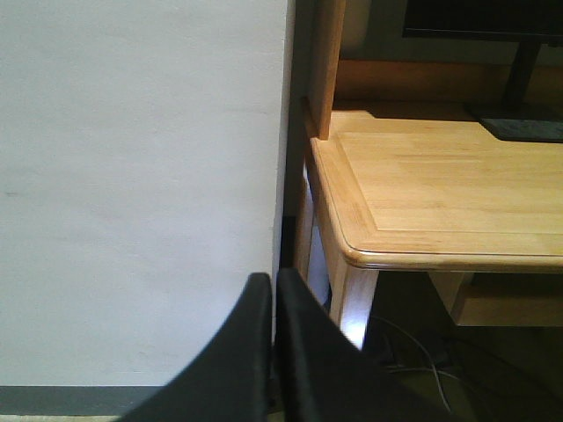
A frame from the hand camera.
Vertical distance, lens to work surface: 28 cm
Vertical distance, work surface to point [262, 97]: 8 cm
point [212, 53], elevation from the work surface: 14 cm
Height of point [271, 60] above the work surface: 13 cm
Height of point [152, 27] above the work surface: 18 cm
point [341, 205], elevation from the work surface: 0 cm
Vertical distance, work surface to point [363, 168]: 0 cm
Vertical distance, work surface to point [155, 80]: 10 cm
